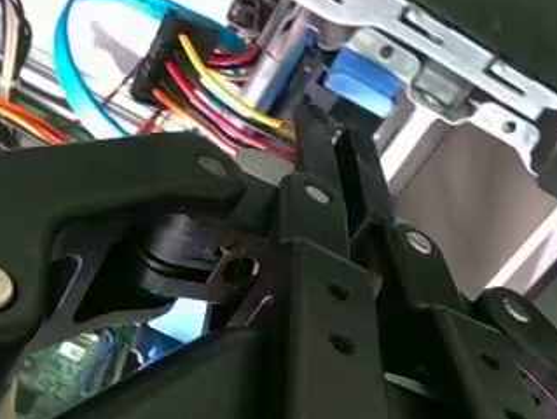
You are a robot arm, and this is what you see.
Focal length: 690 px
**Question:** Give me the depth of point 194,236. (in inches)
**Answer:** Maybe 4.3 inches.

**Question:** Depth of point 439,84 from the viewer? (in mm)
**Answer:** It's 165 millimeters away.

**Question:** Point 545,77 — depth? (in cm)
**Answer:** 14.6 centimeters or so.

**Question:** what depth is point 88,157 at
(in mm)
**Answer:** About 98 millimeters.

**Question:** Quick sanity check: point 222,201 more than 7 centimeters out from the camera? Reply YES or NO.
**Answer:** YES.

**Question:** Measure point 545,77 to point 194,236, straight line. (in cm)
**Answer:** About 8.5 centimeters.

